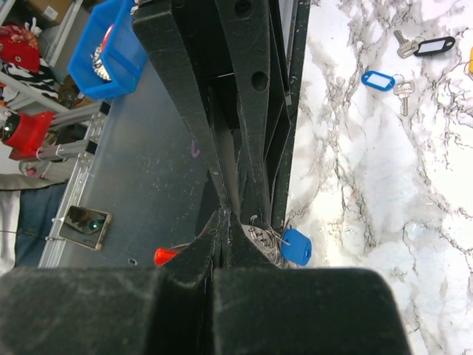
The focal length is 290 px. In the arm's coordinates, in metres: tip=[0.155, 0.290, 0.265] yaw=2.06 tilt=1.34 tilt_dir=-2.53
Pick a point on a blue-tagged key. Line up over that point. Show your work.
Blue-tagged key: at (295, 246)
Going straight down, the gripper lands at: (338, 271)
Gap right in the picture ~ -0.048 m
Gap up in the picture ~ 0.035 m
Picture right, in the arm's axes = (cos(yaw), sin(yaw)) = (cos(2.06), sin(2.06)) = (-0.470, 0.883)
Picture up, in the arm's axes = (-sin(yaw), cos(yaw)) = (-0.883, -0.470)
Move = gap right * picture right + gap up * picture up = -0.048 * (-0.470, 0.883) + 0.035 * (-0.883, -0.470) = (-0.008, -0.059) m
New position = tip + move = (0.155, 0.290) + (-0.008, -0.059) = (0.147, 0.231) m
Length of the move = sqrt((-0.008)**2 + (-0.059)**2) = 0.060 m
Already lined up (within 0.02 m)? 0.060 >= 0.02, so no
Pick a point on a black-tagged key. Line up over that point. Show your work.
Black-tagged key: at (436, 46)
Going straight down, the gripper lands at: (338, 271)
Gap right in the picture ~ 0.170 m
Gap up in the picture ~ 0.263 m
Picture right, in the arm's axes = (cos(yaw), sin(yaw)) = (cos(2.06), sin(2.06)) = (-0.470, 0.883)
Picture up, in the arm's axes = (-sin(yaw), cos(yaw)) = (-0.883, -0.470)
Move = gap right * picture right + gap up * picture up = 0.170 * (-0.470, 0.883) + 0.263 * (-0.883, -0.470) = (-0.312, 0.027) m
New position = tip + move = (0.155, 0.290) + (-0.312, 0.027) = (-0.157, 0.317) m
Length of the move = sqrt((-0.312)**2 + 0.027**2) = 0.313 m
Already lined up (within 0.02 m)? 0.313 >= 0.02, so no
